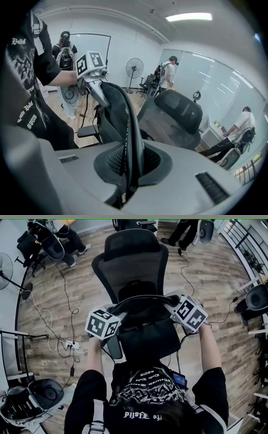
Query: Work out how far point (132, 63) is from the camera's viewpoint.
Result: Approx. 222.1 centimetres
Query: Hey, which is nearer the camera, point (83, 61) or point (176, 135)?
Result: Point (83, 61)
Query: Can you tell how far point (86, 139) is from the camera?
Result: Approx. 95.6 centimetres
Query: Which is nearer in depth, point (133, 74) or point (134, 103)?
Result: Point (134, 103)
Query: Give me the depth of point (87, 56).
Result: Approx. 12.7 centimetres
